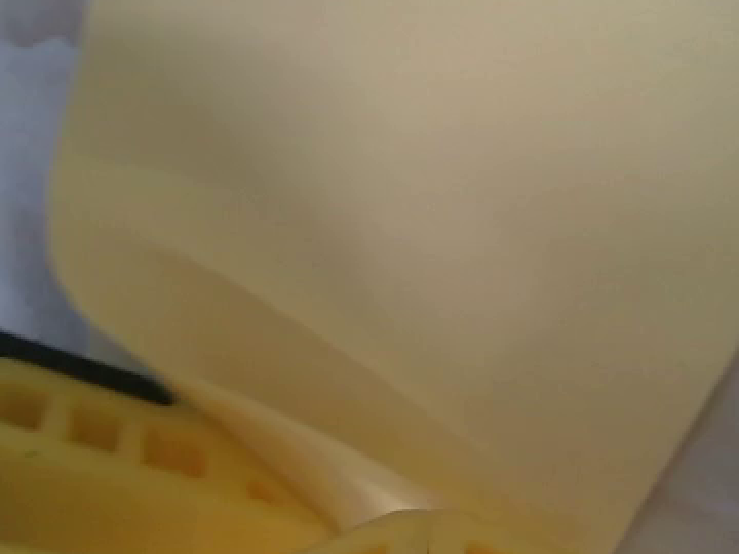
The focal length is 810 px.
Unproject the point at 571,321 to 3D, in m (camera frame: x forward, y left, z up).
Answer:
(0.086, -0.022, -0.005)

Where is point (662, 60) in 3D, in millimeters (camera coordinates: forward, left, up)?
(72, -27, 20)

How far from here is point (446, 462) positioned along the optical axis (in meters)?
0.104

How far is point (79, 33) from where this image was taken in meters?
0.126

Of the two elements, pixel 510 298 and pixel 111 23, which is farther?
pixel 111 23

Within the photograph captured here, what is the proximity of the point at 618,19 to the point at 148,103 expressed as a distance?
73 millimetres

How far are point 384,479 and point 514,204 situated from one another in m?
0.045

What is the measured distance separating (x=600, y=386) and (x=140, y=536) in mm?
64

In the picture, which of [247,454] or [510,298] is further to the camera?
[247,454]

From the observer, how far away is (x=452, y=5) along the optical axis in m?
0.084

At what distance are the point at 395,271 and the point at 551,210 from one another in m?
0.023

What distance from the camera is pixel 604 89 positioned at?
76 millimetres

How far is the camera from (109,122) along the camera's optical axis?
12.7 centimetres

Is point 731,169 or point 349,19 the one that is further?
point 349,19

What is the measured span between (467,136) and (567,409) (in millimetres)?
32

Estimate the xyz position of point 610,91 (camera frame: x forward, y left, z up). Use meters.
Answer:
(0.076, -0.023, 0.018)

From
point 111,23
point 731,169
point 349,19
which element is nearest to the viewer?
point 731,169

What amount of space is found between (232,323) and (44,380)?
0.028 m

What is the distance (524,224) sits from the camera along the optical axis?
0.086 m

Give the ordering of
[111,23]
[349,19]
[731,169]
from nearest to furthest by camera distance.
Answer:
[731,169]
[349,19]
[111,23]

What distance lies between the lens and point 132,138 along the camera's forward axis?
12.5 cm

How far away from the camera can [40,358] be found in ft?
0.415

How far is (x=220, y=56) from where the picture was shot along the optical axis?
10.8 cm
